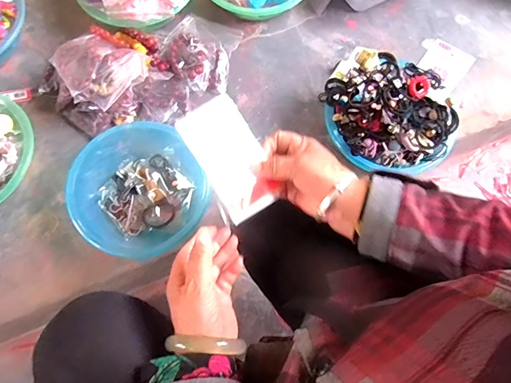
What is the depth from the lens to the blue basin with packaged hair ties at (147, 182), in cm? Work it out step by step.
Edges: (64, 192), (212, 192)
Real size parallel to the image plane: about 25.0 cm
Size in pixels = 212 - 64 = 148 px
Focal length: about 370 px
Distance from the camera = focal length * real size / size in pixels = 370 * 25.0 / 148 = 62.5 cm
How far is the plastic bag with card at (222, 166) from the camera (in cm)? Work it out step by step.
Edges: (200, 105), (262, 210)
Real size parallel to the image plane: about 13.3 cm
Size in pixels = sqrt((262 - 200)^2 + (210 - 105)^2) = 122 px
Distance from the camera = focal length * real size / size in pixels = 370 * 13.3 / 122 = 40.3 cm
